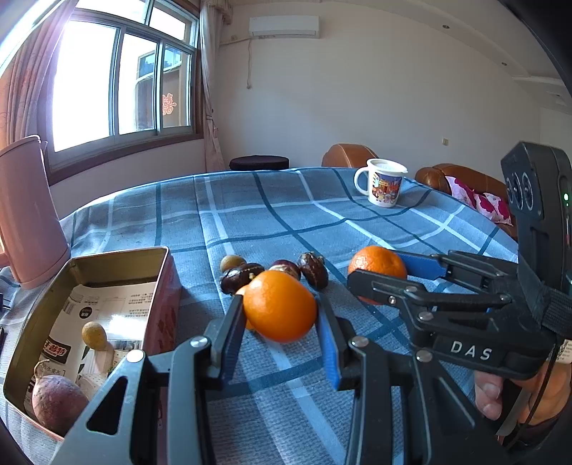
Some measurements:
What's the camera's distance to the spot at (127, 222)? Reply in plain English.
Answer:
From the lens, the spot at (127, 222) is about 0.32 m away.
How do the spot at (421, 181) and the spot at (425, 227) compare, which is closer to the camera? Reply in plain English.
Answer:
Comparing the spot at (421, 181) and the spot at (425, 227), the smaller distance from the camera belongs to the spot at (425, 227).
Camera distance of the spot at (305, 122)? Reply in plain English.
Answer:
In camera coordinates, the spot at (305, 122) has a depth of 2.17 m.
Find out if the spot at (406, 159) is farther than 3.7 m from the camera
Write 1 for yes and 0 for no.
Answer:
0
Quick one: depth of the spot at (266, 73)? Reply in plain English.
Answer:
The spot at (266, 73) appears at a camera distance of 1.90 m.
